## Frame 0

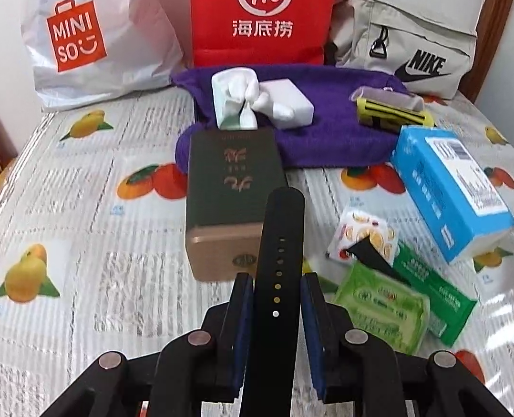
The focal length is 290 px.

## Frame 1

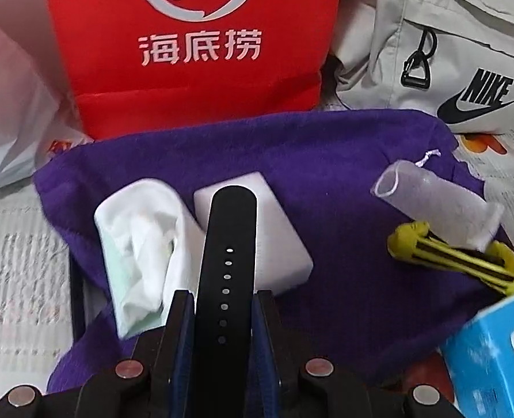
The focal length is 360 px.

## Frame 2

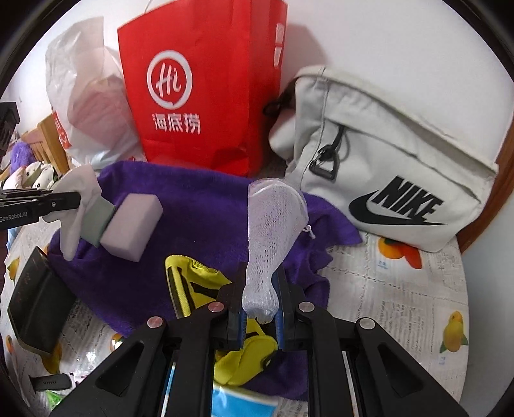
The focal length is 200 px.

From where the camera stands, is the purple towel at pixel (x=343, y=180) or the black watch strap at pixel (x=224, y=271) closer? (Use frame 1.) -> The black watch strap
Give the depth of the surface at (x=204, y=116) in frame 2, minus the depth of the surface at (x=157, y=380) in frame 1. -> 148 millimetres
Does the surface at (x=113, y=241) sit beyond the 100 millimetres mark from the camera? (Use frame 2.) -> Yep
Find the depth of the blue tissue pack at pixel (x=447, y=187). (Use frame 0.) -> 242 millimetres
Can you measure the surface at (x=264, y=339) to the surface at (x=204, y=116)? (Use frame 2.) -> 244 millimetres
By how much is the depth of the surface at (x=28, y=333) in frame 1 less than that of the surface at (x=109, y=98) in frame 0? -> 205 millimetres
